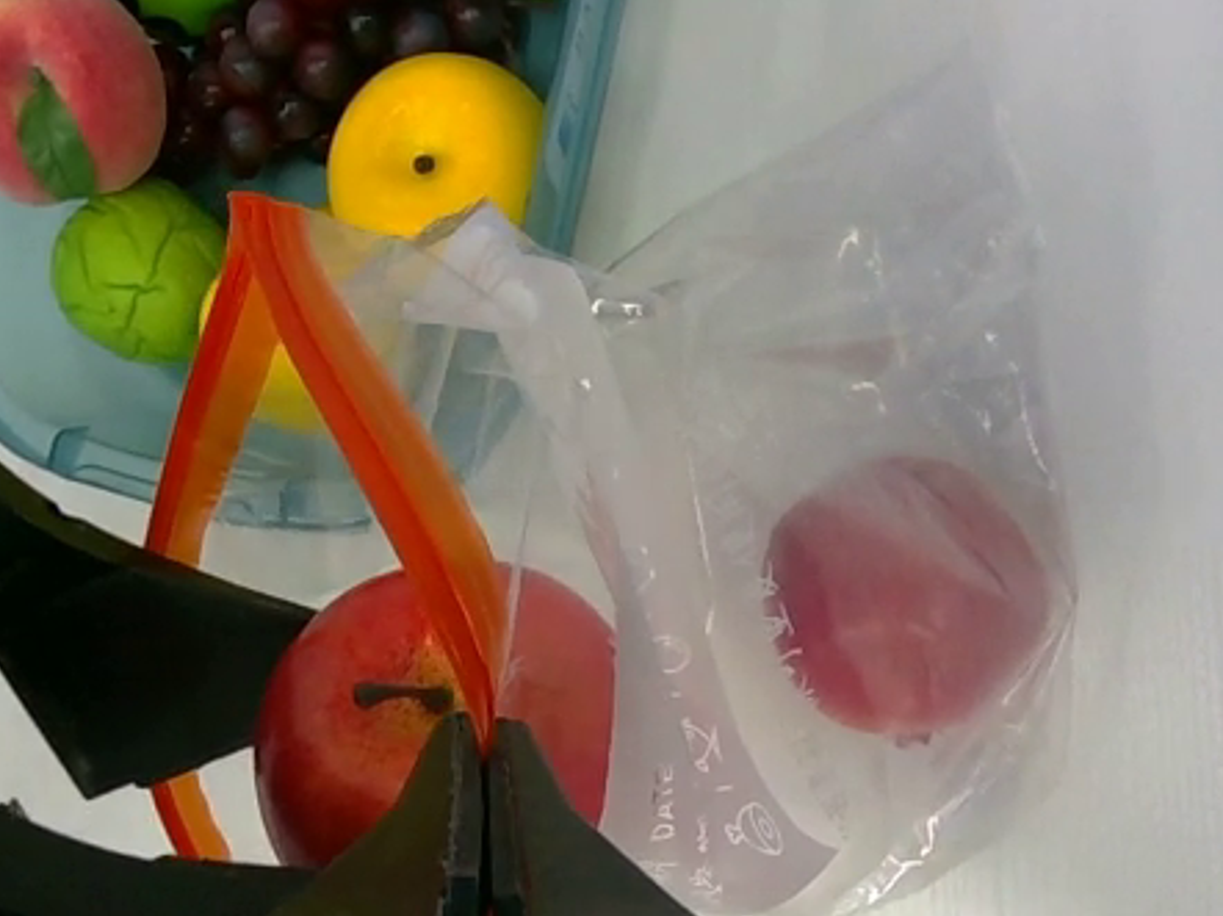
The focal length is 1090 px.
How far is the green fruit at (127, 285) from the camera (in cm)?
41.3
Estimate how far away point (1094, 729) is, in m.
0.339
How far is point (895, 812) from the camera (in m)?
0.331
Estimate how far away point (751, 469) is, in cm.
32.5
